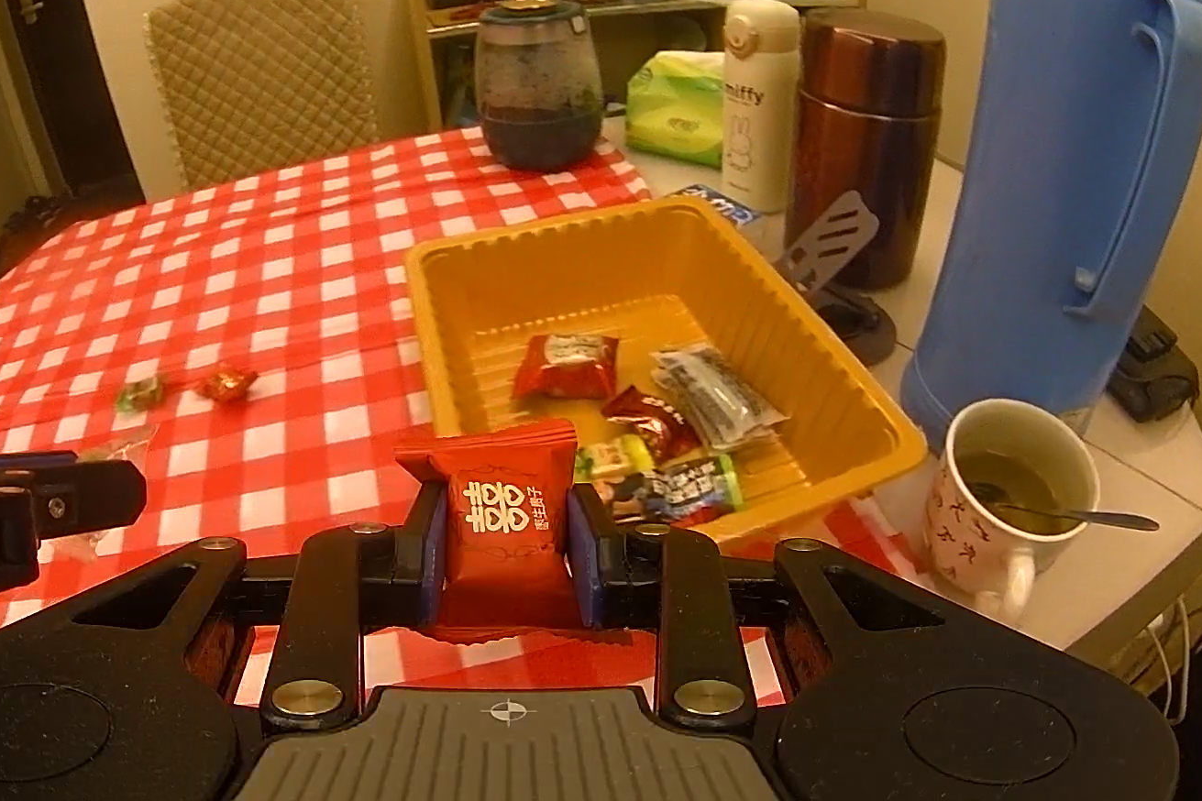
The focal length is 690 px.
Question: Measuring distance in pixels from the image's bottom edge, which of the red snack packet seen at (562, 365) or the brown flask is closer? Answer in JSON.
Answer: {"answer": "the red snack packet"}

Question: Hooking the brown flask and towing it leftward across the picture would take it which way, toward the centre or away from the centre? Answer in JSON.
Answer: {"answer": "toward the centre"}

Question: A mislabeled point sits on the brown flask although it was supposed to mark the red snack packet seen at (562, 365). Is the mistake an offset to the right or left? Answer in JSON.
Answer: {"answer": "right"}

